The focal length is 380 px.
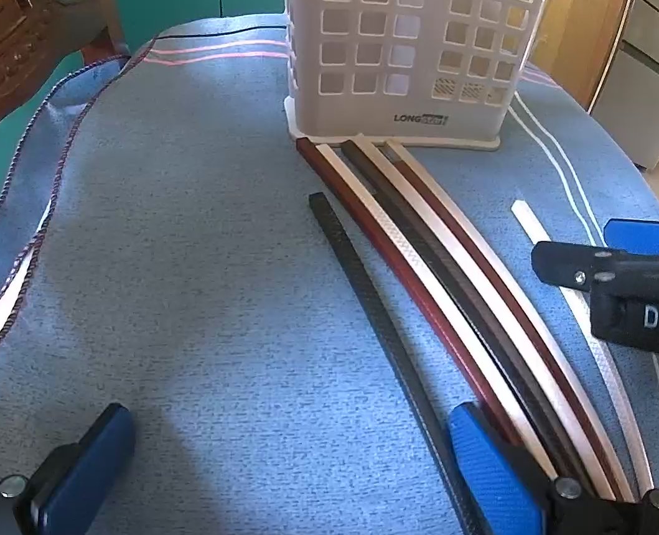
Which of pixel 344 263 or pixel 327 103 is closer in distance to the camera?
pixel 344 263

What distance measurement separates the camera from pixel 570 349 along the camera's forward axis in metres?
0.131

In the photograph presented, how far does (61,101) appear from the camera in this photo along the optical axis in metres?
0.201

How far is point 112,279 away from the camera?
5.00 inches

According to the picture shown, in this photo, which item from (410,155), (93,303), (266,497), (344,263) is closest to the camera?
(266,497)

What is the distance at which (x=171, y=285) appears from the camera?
13.2 centimetres

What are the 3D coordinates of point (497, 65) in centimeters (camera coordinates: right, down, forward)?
(9.5, -11.3, 17.7)

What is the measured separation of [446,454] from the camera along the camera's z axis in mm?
104

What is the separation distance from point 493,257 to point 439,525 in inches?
4.32

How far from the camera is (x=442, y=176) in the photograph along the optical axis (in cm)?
19.3

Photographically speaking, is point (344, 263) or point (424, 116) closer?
point (344, 263)

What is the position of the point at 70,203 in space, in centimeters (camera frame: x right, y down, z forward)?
(-11.5, -3.2, 14.2)

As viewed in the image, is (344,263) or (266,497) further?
(344,263)

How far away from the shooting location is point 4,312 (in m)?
0.103

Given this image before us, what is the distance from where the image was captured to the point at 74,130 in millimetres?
164

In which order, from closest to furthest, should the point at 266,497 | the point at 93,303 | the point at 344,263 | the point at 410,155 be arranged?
the point at 266,497 < the point at 93,303 < the point at 344,263 < the point at 410,155

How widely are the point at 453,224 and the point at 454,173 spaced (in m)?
0.044

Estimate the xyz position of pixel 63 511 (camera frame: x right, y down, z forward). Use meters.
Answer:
(-0.056, 0.052, 0.054)

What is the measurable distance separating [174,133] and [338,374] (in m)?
0.155

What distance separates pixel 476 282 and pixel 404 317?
3.6 cm

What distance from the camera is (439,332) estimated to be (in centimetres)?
13.2

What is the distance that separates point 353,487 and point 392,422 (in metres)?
0.024

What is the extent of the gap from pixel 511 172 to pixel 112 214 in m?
0.211
